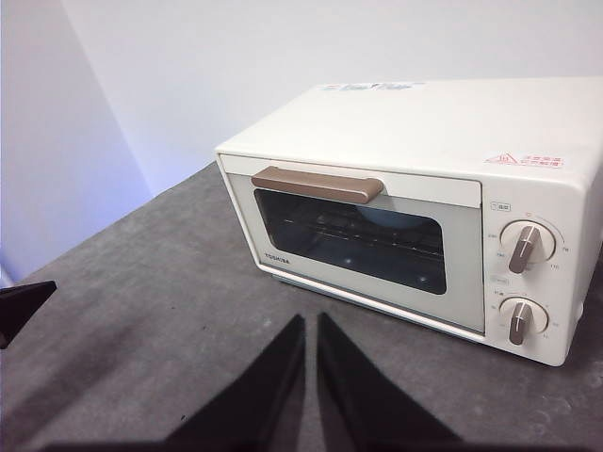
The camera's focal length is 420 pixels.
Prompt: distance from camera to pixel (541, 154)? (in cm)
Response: Estimated at 30.2 centimeters.

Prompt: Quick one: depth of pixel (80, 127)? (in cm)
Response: Maybe 115.3 centimeters.

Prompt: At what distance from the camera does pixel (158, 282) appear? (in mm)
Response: Pixel (158, 282) sits about 633 millimeters away.

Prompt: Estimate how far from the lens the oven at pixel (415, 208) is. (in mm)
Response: Depth: 352 millimeters.

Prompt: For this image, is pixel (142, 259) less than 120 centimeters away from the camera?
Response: Yep

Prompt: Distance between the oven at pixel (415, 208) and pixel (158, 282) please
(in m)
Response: Roughly 0.431 meters.

